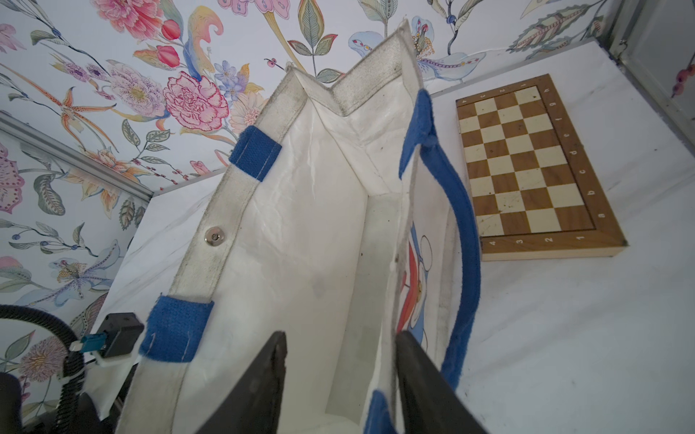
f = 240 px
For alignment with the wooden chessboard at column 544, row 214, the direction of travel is right.
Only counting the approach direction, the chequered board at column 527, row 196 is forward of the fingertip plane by 199mm.
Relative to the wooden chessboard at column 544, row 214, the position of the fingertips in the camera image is lower.
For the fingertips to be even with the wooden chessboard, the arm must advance 176mm.
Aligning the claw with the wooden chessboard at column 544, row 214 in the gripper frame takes 225mm right and 38mm down.
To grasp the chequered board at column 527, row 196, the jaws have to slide right.
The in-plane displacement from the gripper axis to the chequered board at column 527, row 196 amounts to 217mm right and 27mm down.
